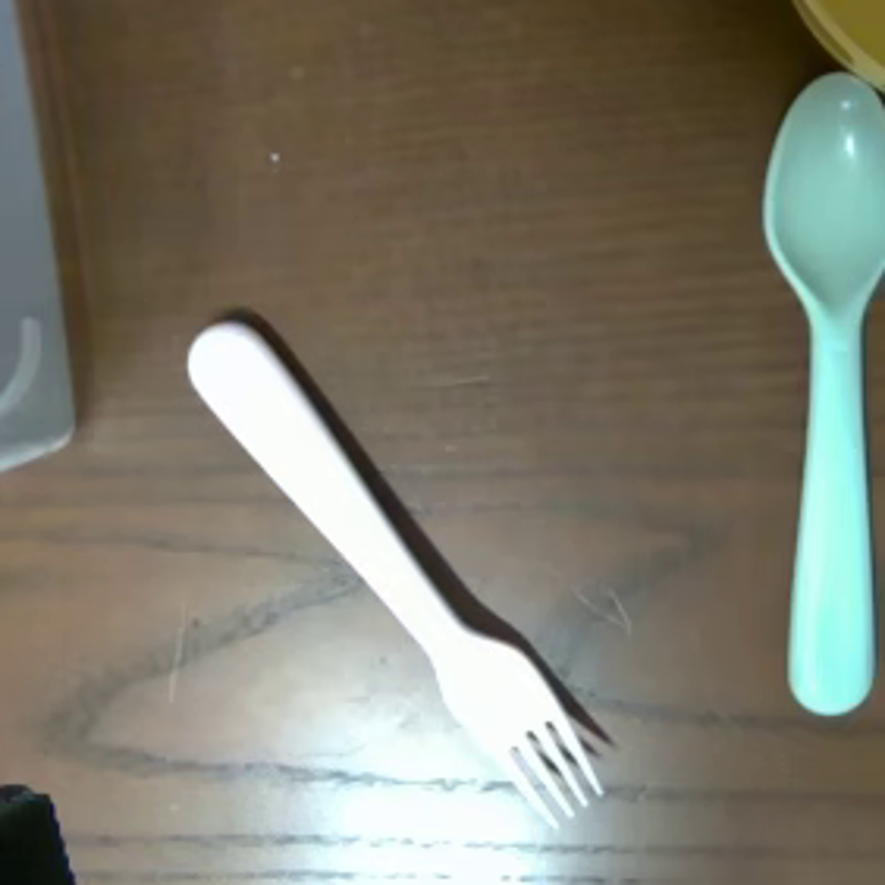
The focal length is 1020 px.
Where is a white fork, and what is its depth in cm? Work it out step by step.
Location: (500, 698)
Edge pixels: (199, 335), (587, 801)
Span in the image = √((587 - 199)² + (801 - 335)²) = 606 px
Real span ≈ 16.4 cm
Depth = focal length · real span / span in the image = 1020 · 16.4 / 606 = 27.6 cm
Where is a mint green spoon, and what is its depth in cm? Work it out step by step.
Location: (836, 171)
Edge pixels: (831, 76), (831, 713)
Span in the image = 713 - 76 = 637 px
Real span ≈ 16.0 cm
Depth = focal length · real span / span in the image = 1020 · 16.0 / 637 = 25.6 cm
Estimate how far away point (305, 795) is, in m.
0.29
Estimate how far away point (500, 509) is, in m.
0.27
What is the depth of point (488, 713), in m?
0.28
